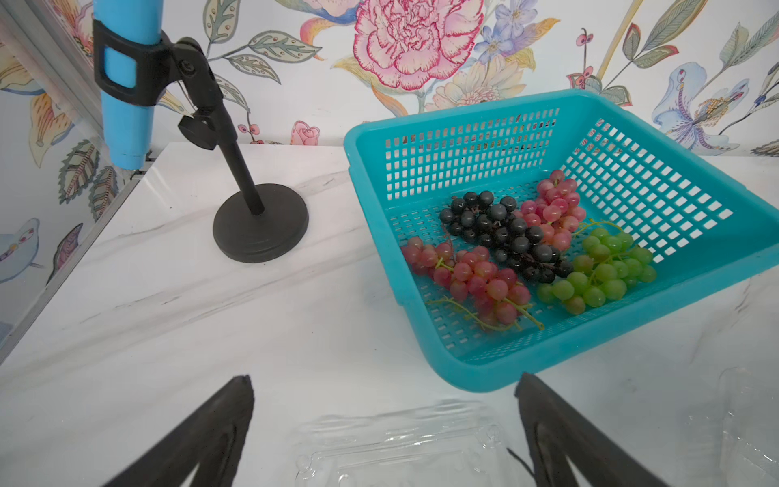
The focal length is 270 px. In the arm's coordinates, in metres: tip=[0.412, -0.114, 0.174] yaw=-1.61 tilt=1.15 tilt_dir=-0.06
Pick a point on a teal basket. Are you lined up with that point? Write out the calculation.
Teal basket: pixel (468, 374)
Spot straight below the gripper: (377, 438)
Gap right in the image ≈ 0.049 m
Gap up in the image ≈ 0.021 m
Image right, in the arm's axes = (cos(yaw), sin(yaw)) = (cos(-1.61), sin(-1.61)) = (-0.039, -0.999)
Image up, in the arm's axes = (-sin(yaw), cos(yaw)) = (0.999, -0.039)
Move = gap right * image right + gap up * image up = 0.049 * (-0.039, -0.999) + 0.021 * (0.999, -0.039) = (0.019, -0.050) m
New position = tip + move = (0.412, -0.114) + (0.019, -0.050) = (0.431, -0.164) m
Length of the move = sqrt(0.019^2 + (-0.050)^2) = 0.053 m
Lined up (within 0.02 m)? 0.053 >= 0.02, so no
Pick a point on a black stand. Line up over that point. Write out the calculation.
Black stand: pixel (259, 229)
Spot straight below the gripper: (377, 438)
Gap right in the image ≈ -0.141 m
Gap up in the image ≈ 0.187 m
Image right, in the arm's axes = (cos(yaw), sin(yaw)) = (cos(-1.61), sin(-1.61)) = (-0.039, -0.999)
Image up, in the arm's axes = (-sin(yaw), cos(yaw)) = (0.999, -0.039)
Move = gap right * image right + gap up * image up = -0.141 * (-0.039, -0.999) + 0.187 * (0.999, -0.039) = (0.192, 0.134) m
New position = tip + move = (0.412, -0.114) + (0.192, 0.134) = (0.604, 0.020) m
Length of the move = sqrt(0.192^2 + 0.134^2) = 0.234 m
Lined up before moving (within 0.02 m)? 0.234 >= 0.02, so no
